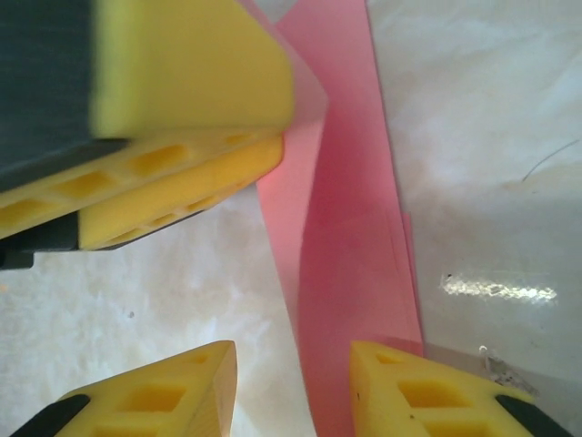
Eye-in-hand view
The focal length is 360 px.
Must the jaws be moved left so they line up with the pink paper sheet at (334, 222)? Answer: nope
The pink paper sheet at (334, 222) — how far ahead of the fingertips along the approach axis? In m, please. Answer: 0.039
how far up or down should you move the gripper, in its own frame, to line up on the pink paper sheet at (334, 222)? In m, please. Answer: up: 0.020
